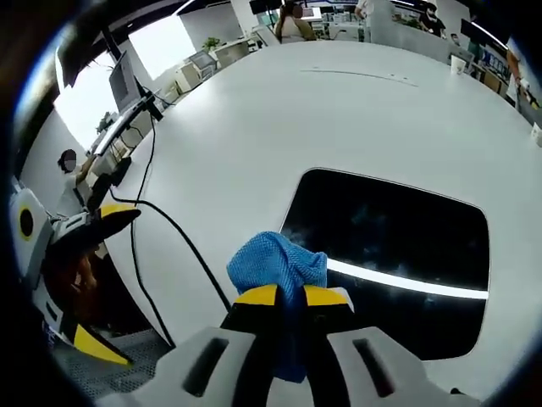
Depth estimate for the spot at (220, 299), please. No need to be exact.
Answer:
6 inches
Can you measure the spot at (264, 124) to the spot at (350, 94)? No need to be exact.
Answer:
7 inches
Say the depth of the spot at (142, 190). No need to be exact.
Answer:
11 inches
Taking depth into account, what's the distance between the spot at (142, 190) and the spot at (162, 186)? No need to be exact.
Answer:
3 inches
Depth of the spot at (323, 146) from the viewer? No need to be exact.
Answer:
8 inches
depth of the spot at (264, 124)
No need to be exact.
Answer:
10 inches
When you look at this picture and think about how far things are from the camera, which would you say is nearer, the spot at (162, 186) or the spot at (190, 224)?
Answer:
The spot at (190, 224)
